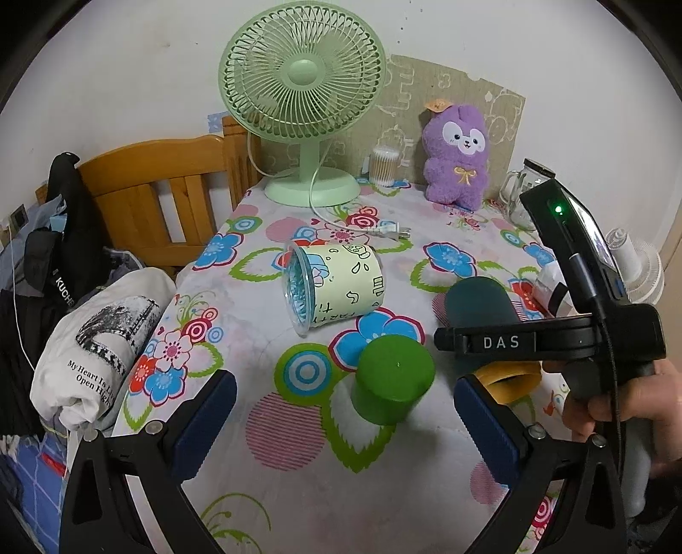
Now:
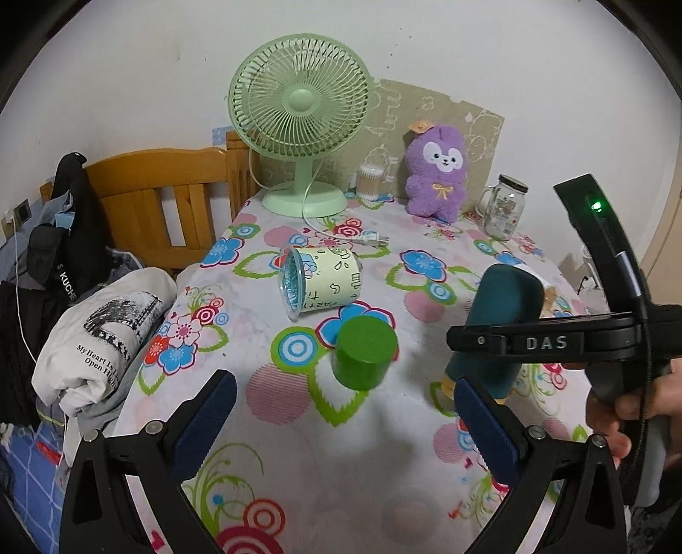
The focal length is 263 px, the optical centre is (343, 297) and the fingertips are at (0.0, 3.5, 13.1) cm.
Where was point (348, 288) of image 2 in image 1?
[368, 296]
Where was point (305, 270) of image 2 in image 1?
[315, 276]
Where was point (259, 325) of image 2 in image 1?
[260, 342]
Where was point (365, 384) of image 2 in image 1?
[391, 416]
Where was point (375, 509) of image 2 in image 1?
out of view
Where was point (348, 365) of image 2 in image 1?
[370, 395]
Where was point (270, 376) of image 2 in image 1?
[274, 409]
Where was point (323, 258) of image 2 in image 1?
[337, 259]
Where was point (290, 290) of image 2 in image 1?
[297, 297]
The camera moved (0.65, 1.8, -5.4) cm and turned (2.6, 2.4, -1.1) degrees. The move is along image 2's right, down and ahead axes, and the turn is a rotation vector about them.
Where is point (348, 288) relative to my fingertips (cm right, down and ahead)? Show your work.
Match in image 1: (368, 296)
Lens distortion: small
Corrected for the turn = (368, 296) rotated by (-2.6, -2.4, 1.1) degrees = (357, 308)
Shift in y = 308 - 288 = 20 px
Pixels from centre = 308 - 297 = 11 px
Depth = (focal length × move down - pixels from centre × move ahead) / shift = (263 × 1.8 - 11 × (-5.4)) / 20 = (473.4 - (-59.4)) / 20 = 532.8 / 20 = 26.6 cm
Right of the camera = (x - centre x) × depth / focal length = (348 - 343) × 26.6 / 263 = 0.5 cm
Down from the camera = (y - centre y) × depth / focal length = (288 - 297) × 26.6 / 263 = -0.9 cm
From the fingertips = (right, down, depth) - fingertips = (0.5, -0.9, 26.6) - (0.0, 3.5, 13.1) = (0.5, -4.4, 13.5) cm
Between the fingers? no
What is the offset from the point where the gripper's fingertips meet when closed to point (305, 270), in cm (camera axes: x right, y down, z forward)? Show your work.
Match in image 1: (315, 276)
Lens distortion: small
Corrected for the turn = (315, 276) rotated by (-2.6, -2.4, 1.1) degrees = (304, 287)
Shift in y = 287 - 270 = 17 px
Pixels from centre = 287 - 297 = -10 px
Depth = (focal length × move down - pixels from centre × move ahead) / shift = (263 × 1.8 - (-10) × (-5.4)) / 17 = (473.4 - 54) / 17 = 419.4 / 17 = 24.7 cm
Right of the camera = (x - centre x) × depth / focal length = (305 - 343) × 24.7 / 263 = -3.6 cm
Down from the camera = (y - centre y) × depth / focal length = (270 - 297) × 24.7 / 263 = -2.5 cm
From the fingertips = (right, down, depth) - fingertips = (-3.6, -2.5, 24.7) - (0.0, 3.5, 13.1) = (-3.6, -6.0, 11.6) cm
Between the fingers? no
